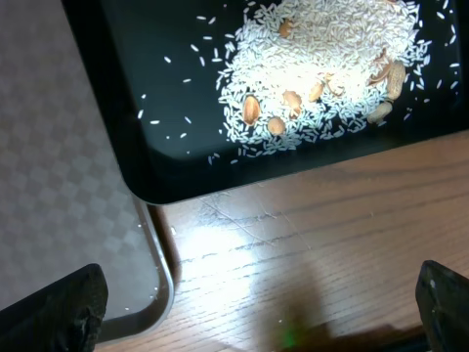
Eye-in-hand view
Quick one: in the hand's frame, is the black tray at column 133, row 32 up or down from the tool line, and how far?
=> up: 7.0 cm
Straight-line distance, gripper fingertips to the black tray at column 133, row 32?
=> 21.0 cm
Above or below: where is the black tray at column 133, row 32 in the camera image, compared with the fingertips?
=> above
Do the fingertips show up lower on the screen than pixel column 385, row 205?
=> yes
